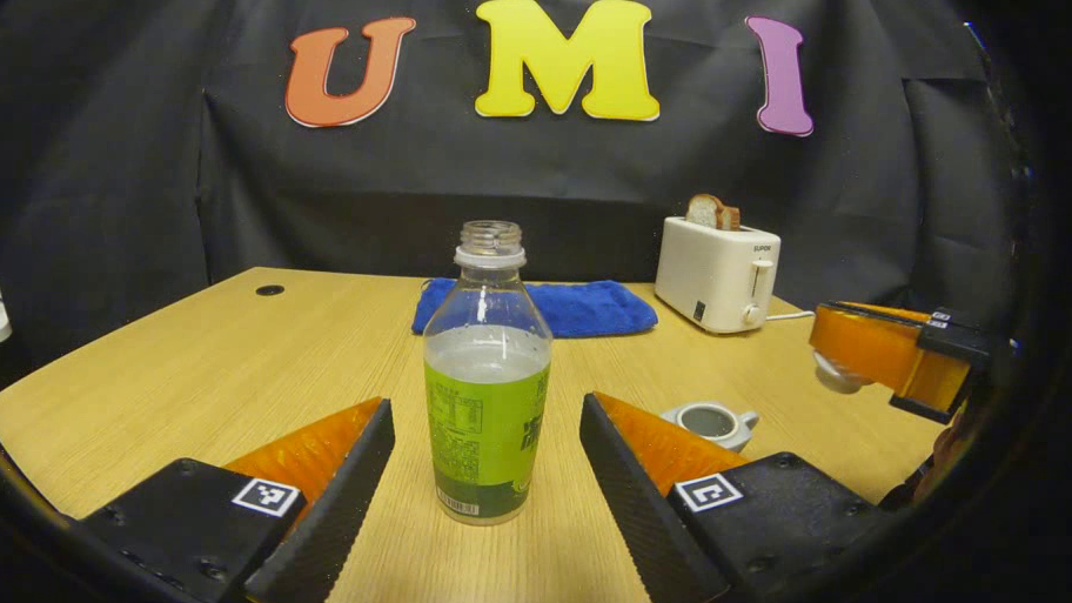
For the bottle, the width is 5.1 cm.
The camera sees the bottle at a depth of 13.8 cm.
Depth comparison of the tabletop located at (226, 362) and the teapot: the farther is the tabletop.
